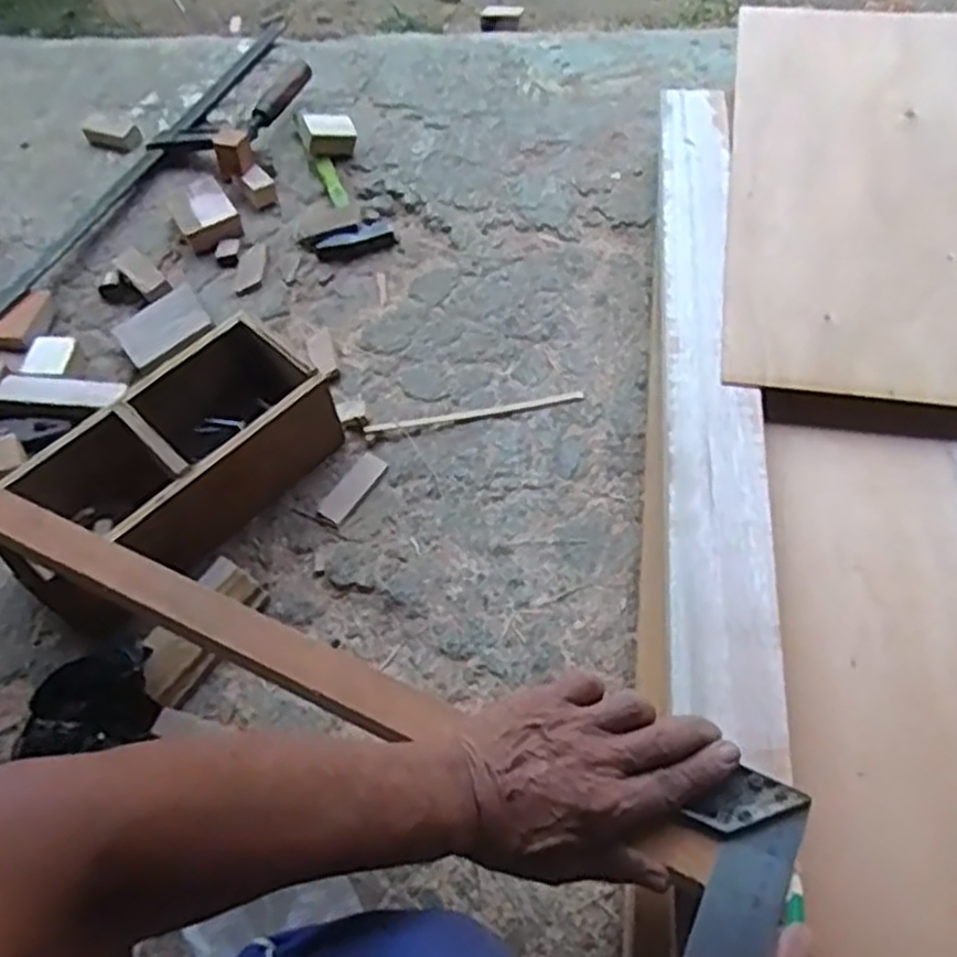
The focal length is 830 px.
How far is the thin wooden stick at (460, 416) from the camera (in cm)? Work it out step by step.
Edge pixels: (364, 432), (584, 396)
True size ~ 22.2 cm
Size in the image = sqrt((584 - 364)**2 + (432 - 396)**2) = 223 px
Depth = focal length * true size / size in the image = 830 * 22.2 / 223 = 82.6 cm
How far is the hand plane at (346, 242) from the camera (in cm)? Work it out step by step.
Edge pixels: (312, 252), (393, 227)
True size ~ 9.9 cm
Size in the image = sqrt((393 - 312)**2 + (252 - 227)**2) = 85 px
Depth = focal length * true size / size in the image = 830 * 9.9 / 85 = 96.7 cm
